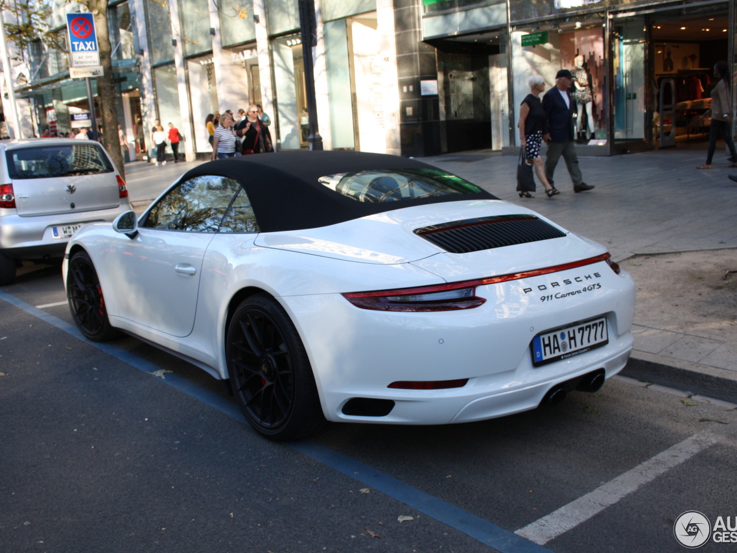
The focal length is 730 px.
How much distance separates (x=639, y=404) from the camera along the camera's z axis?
4289 millimetres

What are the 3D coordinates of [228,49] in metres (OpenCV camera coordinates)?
(-5.25, -8.50, 27.44)

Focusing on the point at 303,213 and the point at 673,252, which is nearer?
the point at 303,213

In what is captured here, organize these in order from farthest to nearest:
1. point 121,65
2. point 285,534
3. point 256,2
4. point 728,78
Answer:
1. point 121,65
2. point 256,2
3. point 728,78
4. point 285,534

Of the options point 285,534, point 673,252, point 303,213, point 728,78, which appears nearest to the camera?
point 285,534

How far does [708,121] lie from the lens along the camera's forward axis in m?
20.2

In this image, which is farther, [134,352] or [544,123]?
[544,123]

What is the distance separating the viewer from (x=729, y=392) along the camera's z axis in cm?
426

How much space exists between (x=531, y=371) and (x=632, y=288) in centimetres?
93

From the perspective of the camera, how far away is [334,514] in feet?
10.4

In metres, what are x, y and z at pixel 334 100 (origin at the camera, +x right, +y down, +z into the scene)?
(-1.10, -5.62, 23.39)

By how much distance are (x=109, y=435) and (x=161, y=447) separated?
0.40 m

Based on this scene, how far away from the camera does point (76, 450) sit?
396cm

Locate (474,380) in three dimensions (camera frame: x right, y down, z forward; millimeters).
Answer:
(468, 459, 3263)

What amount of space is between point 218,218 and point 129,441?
1386mm

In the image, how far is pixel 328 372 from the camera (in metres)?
3.44

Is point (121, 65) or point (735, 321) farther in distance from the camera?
point (121, 65)

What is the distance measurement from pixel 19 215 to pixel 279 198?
576 cm

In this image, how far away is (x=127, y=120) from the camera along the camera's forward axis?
120 ft

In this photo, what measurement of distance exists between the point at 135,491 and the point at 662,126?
1779cm

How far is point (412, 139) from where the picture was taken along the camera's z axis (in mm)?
21231

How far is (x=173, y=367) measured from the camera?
5.37 m

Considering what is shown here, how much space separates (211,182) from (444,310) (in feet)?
6.86
